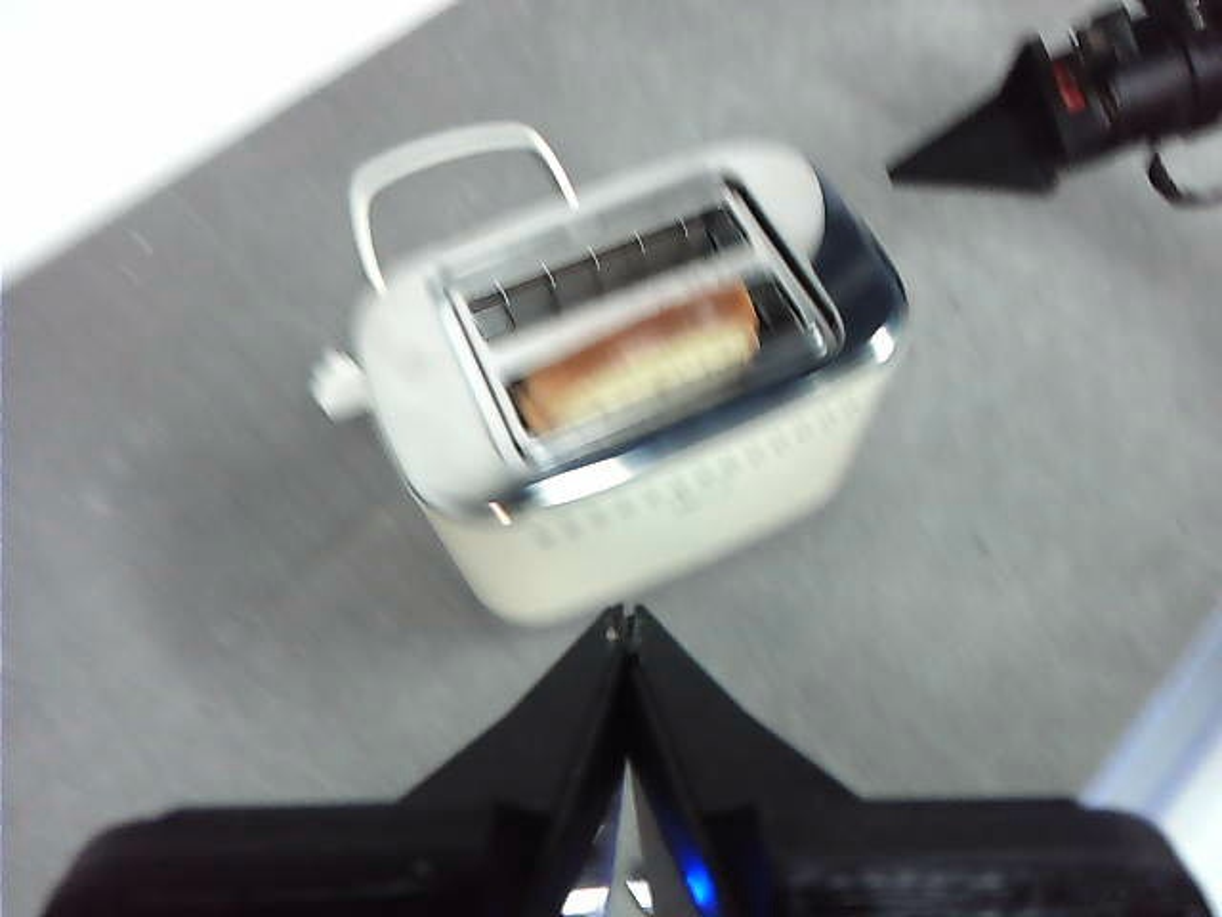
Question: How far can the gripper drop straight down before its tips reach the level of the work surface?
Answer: 0.399 m

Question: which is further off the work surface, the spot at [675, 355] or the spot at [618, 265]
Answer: The spot at [675, 355]

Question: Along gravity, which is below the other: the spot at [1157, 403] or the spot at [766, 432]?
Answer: The spot at [1157, 403]

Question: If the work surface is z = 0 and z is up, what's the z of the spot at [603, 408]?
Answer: 0.189 m

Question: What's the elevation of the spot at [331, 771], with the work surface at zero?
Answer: 0.000 m

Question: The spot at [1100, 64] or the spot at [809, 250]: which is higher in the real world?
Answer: The spot at [809, 250]

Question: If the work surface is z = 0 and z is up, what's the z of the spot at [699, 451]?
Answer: 0.179 m

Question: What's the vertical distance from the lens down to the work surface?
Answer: 0.523 m

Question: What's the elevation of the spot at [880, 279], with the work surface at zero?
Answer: 0.183 m

